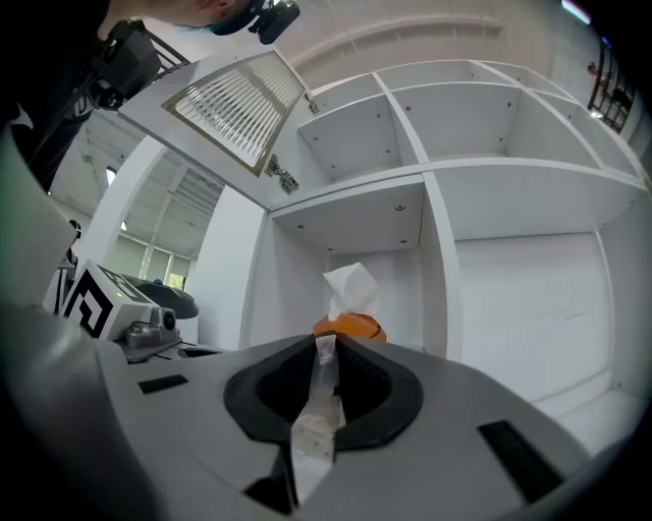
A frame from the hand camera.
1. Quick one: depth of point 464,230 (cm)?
Roughly 26.5 cm.
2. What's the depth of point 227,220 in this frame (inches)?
Its depth is about 40.6 in.
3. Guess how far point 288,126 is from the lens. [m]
About 0.343 m.
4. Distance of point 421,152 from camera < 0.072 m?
nope
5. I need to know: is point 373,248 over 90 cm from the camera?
nope
